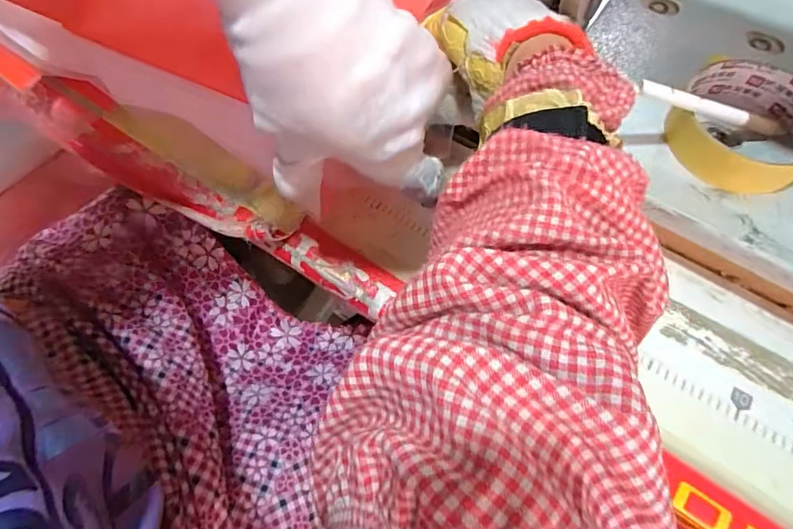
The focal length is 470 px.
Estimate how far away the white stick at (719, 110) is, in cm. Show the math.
Opposite edges: (638, 89), (782, 136)
True span ~ 8.8 cm
Span in pixels = sqrt((782 - 638)**2 + (136 - 89)**2) = 151 px
Distance from the camera = focal length * true span / span in pixels = 470 * 8.8 / 151 = 27.4 cm
